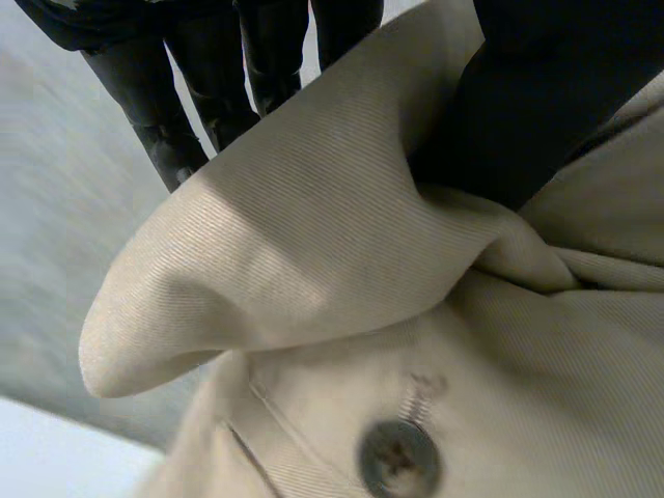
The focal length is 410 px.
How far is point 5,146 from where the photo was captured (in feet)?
1.44

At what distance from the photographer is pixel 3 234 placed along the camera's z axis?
0.44 metres

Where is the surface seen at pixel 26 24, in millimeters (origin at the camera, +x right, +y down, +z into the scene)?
(-332, -247, 438)

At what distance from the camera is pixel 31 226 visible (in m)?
0.45

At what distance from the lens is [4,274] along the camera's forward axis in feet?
1.46

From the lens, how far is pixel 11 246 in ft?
1.47

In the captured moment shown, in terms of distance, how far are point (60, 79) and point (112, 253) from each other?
201 mm

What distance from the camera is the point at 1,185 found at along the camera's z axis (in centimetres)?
44.0

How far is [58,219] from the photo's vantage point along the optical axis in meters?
0.46

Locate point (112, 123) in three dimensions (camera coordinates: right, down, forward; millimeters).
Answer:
(-255, -149, 468)

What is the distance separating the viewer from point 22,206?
17.63 inches

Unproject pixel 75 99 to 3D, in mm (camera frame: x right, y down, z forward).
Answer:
(-291, -173, 455)

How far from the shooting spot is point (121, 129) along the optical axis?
47.0 cm
